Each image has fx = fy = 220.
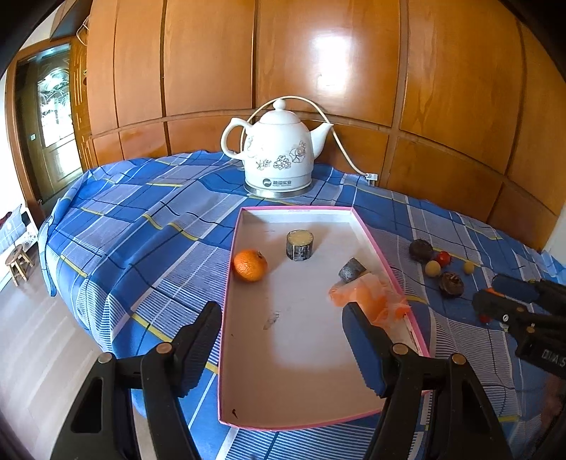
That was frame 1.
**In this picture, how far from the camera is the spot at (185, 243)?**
Around 316 millimeters

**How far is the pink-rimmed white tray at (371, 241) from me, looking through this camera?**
Around 286 millimeters

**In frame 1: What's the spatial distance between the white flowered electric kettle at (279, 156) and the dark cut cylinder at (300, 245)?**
Around 201 millimeters

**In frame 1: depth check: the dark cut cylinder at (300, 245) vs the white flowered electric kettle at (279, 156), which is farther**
The white flowered electric kettle

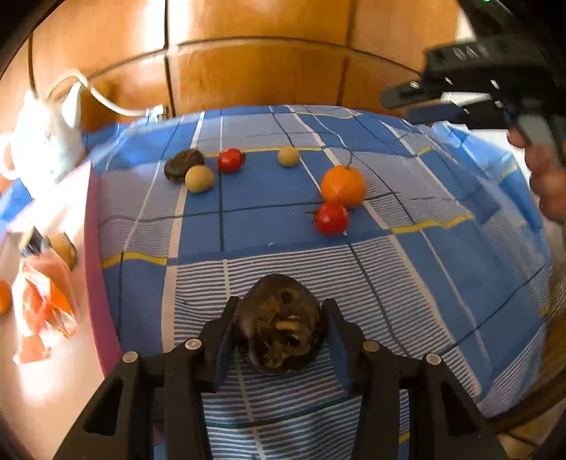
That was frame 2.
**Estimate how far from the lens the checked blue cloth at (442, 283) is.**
Around 138 millimeters

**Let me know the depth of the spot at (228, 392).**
Around 87 millimeters

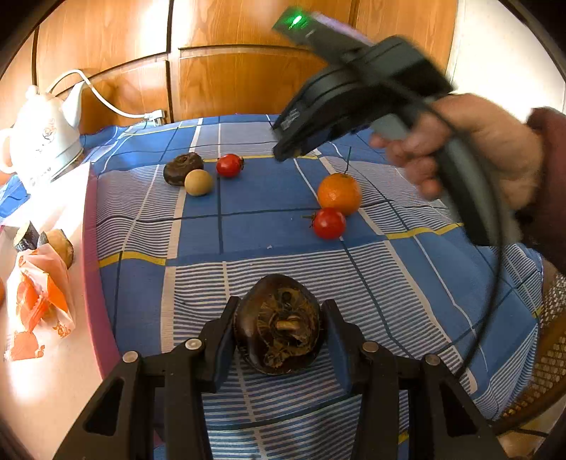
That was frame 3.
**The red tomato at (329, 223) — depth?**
Around 160 millimeters

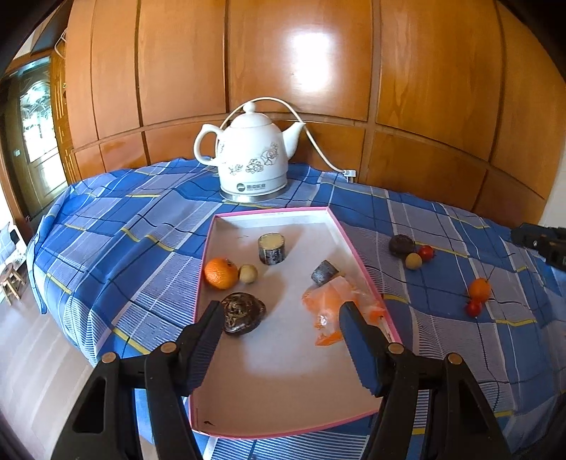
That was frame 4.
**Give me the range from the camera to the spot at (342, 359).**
Around 185 millimeters

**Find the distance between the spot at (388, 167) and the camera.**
Around 497 millimeters

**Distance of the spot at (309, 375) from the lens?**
Around 174 millimeters

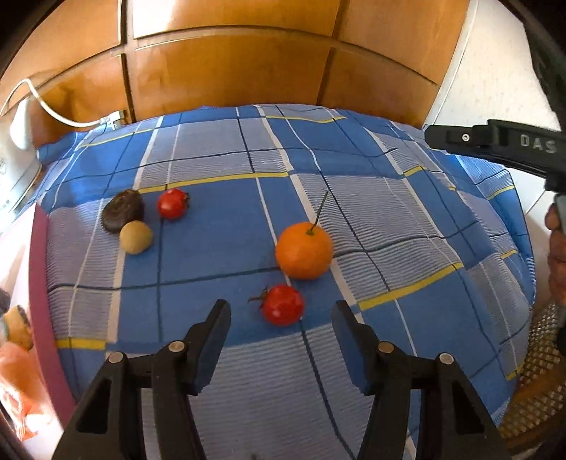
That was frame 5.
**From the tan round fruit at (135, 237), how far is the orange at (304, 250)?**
Around 125 millimeters

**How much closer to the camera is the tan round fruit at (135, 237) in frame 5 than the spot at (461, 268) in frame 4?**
153 millimeters

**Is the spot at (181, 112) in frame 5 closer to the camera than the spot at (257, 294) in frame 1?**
No

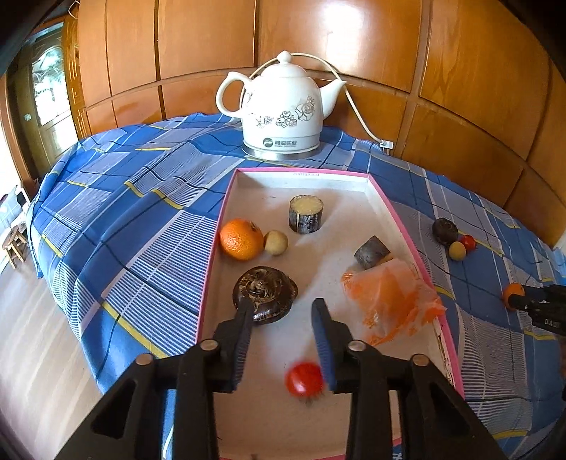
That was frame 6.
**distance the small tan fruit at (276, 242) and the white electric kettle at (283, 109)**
Around 233 millimeters

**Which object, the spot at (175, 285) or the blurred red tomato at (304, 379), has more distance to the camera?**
The spot at (175, 285)

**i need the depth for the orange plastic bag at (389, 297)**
Around 132 millimeters

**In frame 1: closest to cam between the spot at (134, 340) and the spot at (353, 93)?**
The spot at (134, 340)

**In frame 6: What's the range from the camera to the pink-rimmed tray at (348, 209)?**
Around 265 millimeters

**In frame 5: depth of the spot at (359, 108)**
Around 422 millimeters

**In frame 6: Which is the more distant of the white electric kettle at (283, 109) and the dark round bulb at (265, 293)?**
The white electric kettle

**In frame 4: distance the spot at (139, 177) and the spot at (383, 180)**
Around 754 millimeters

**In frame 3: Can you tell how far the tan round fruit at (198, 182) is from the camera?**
Around 181 millimeters

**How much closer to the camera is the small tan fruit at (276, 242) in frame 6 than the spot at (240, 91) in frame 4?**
276 millimeters

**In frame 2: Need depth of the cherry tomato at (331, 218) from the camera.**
Around 154 millimeters

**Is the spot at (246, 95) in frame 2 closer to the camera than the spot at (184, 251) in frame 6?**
No

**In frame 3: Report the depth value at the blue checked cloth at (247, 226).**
Around 173 millimeters

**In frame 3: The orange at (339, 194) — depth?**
Around 178 millimeters

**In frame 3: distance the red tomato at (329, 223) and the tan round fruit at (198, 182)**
Around 119 millimeters

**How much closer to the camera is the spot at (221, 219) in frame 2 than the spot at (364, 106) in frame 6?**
229 millimeters

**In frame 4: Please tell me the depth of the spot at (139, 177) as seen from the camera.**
Around 585 millimeters

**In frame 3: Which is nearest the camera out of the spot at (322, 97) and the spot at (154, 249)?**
The spot at (322, 97)

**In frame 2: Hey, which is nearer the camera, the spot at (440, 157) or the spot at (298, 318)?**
The spot at (298, 318)

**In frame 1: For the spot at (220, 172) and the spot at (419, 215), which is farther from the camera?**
The spot at (220, 172)

